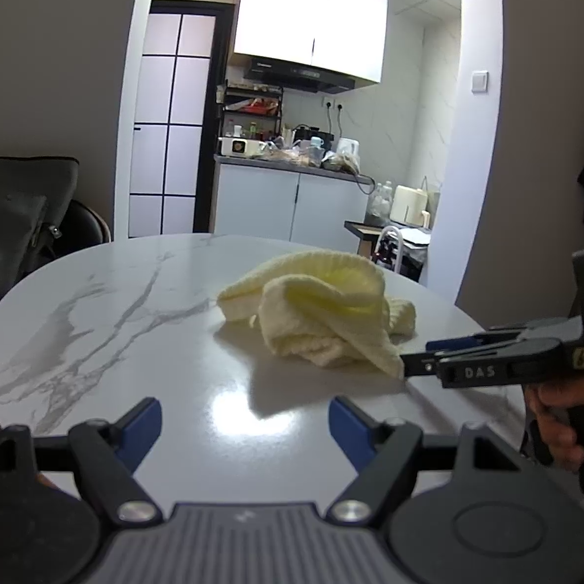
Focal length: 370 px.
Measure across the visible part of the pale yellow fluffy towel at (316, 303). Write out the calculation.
Real span ≈ 9.5 cm
Edge pixels: (308, 359), (325, 250)
Span in the image = √((325 − 308)² + (359 − 250)²) = 110 px
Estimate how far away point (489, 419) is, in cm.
24.1
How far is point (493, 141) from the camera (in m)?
0.909
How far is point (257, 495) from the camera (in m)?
0.173
